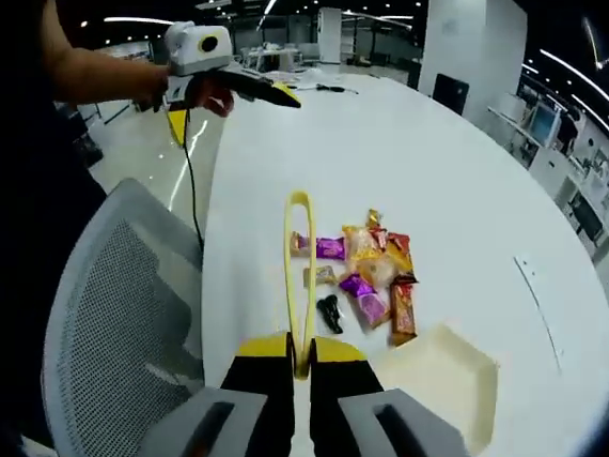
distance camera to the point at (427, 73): 215.0 cm
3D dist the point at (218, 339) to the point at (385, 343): 20.6 cm
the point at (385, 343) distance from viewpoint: 23.9 cm
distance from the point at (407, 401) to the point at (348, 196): 38.8 cm
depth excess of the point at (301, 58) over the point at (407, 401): 443.2 cm
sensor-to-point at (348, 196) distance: 41.7 cm
